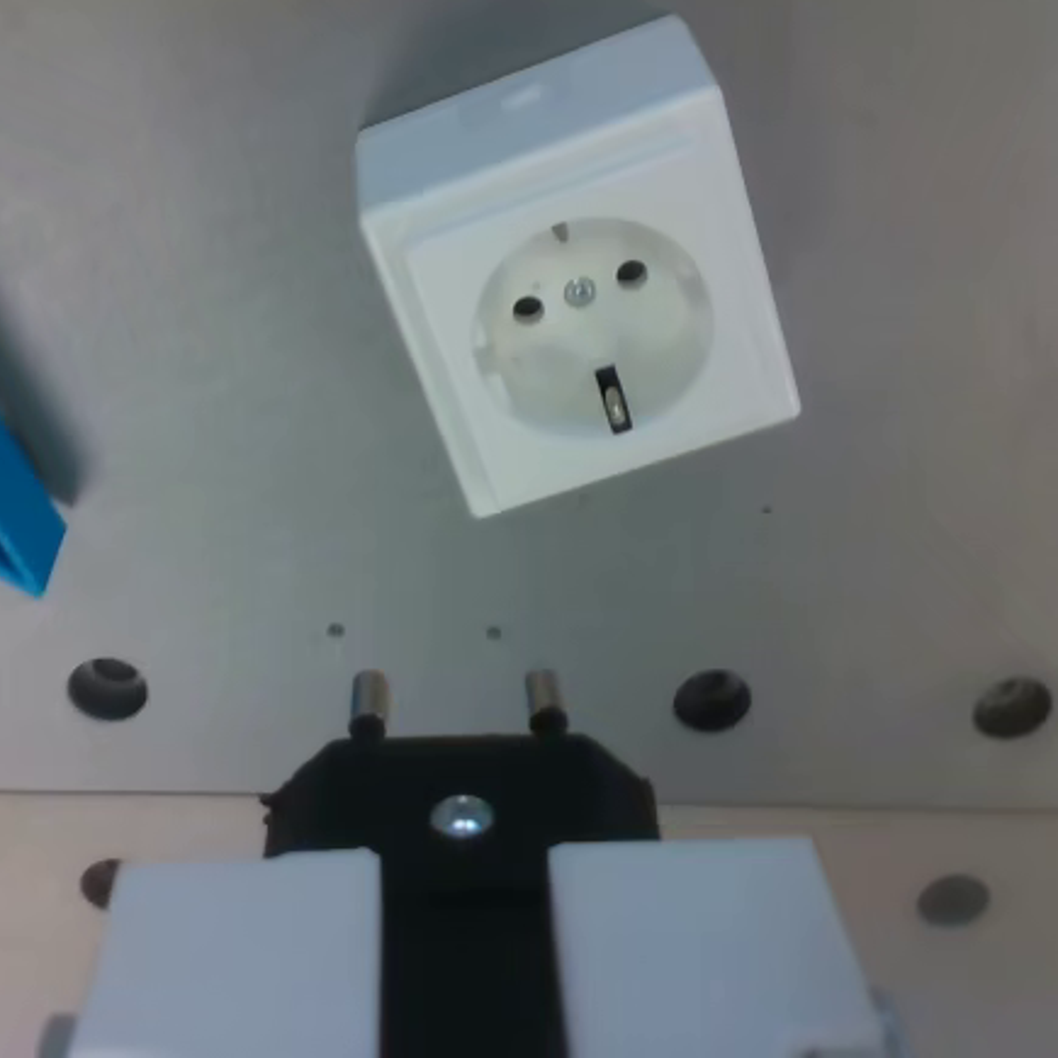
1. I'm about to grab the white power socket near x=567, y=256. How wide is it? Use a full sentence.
The white power socket near x=567, y=256 is roughly 5.9 cm across.
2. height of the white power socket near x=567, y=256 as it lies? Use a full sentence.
The white power socket near x=567, y=256 stands 5.1 cm high.
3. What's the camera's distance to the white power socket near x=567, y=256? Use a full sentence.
Seen from the camera, the white power socket near x=567, y=256 lies at a depth of 25.3 cm.
